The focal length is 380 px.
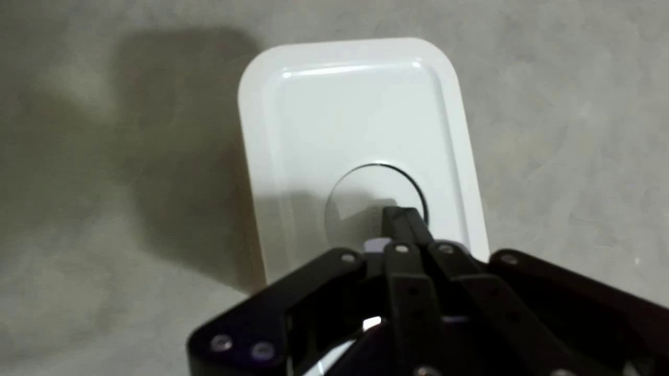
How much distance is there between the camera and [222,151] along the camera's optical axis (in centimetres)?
30.6

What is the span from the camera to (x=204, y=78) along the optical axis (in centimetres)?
30.3

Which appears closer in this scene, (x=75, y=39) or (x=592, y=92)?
(x=75, y=39)

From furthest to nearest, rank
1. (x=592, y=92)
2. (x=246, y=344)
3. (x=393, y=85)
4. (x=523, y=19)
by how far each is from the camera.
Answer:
1. (x=592, y=92)
2. (x=523, y=19)
3. (x=393, y=85)
4. (x=246, y=344)

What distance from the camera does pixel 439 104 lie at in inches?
7.26

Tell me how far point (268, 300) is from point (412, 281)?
0.038 m

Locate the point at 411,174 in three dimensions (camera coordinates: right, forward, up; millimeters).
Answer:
(36, 178, 7)

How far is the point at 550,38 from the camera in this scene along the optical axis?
412 mm

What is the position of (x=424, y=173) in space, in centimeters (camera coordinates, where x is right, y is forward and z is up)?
(4.2, 17.9, 0.8)

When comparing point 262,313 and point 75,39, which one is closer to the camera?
point 262,313

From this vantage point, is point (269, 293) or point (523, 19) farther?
point (523, 19)

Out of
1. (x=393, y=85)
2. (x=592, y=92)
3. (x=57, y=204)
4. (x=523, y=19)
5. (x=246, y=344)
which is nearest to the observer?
(x=246, y=344)

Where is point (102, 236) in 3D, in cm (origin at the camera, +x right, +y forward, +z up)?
(-16.8, 27.9, -3.4)

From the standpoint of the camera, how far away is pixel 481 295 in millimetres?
96

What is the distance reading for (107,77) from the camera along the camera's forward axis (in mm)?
283

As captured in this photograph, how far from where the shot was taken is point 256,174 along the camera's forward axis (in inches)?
6.18

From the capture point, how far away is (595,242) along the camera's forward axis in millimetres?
424

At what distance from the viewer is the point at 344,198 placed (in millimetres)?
170

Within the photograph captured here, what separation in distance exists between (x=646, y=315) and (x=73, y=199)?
0.319 metres

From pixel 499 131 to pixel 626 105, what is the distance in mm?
183

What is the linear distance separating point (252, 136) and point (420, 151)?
77 millimetres

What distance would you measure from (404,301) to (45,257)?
28.1 centimetres
